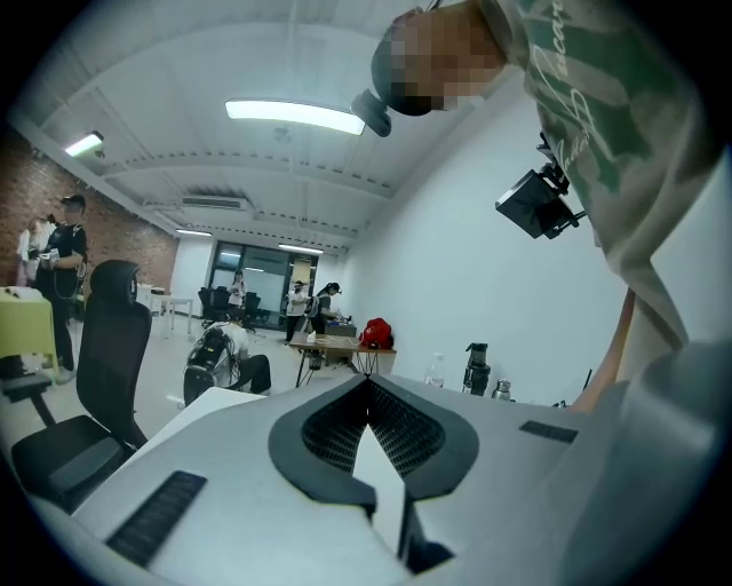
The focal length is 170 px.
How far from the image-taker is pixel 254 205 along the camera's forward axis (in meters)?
2.96

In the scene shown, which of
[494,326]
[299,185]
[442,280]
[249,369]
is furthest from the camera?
[299,185]

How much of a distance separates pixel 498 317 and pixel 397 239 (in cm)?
148.5

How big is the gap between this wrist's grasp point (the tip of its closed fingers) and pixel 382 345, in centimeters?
164.0

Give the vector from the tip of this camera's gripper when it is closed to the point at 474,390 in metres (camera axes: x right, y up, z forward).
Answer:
(0.399, -0.316, 0.423)

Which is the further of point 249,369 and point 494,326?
point 249,369

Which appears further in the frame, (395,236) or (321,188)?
(321,188)

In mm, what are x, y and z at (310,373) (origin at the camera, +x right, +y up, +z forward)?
(-823, -1233, 2408)

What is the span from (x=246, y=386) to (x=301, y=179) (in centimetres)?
259.5

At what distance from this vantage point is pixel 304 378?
223.1 centimetres

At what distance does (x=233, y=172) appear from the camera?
1.96 m

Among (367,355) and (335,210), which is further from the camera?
(335,210)

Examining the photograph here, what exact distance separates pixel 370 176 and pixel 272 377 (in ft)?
10.09

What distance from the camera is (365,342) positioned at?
5.571 ft

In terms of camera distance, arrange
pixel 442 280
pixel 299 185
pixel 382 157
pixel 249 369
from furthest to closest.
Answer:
pixel 299 185, pixel 382 157, pixel 249 369, pixel 442 280

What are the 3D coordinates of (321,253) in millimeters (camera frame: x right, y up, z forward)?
(-1116, 1004, 4351)

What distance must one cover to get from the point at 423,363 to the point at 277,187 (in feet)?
10.54

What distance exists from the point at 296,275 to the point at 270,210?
1.70m

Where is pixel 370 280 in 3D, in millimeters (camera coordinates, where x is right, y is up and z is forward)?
(77, 175, 2693)

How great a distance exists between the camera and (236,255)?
153.24 inches

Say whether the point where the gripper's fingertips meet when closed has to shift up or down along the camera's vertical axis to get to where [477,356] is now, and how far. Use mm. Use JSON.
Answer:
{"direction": "down", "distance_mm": 232}

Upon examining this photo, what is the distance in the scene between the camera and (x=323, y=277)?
14.493 ft

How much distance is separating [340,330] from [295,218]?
2584 mm

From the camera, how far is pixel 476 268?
3.019 feet

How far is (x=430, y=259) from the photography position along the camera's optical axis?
1.35 metres

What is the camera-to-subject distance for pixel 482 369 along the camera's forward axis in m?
0.54

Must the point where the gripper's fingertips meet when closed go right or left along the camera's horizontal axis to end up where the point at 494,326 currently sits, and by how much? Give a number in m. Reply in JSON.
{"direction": "right", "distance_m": 0.652}
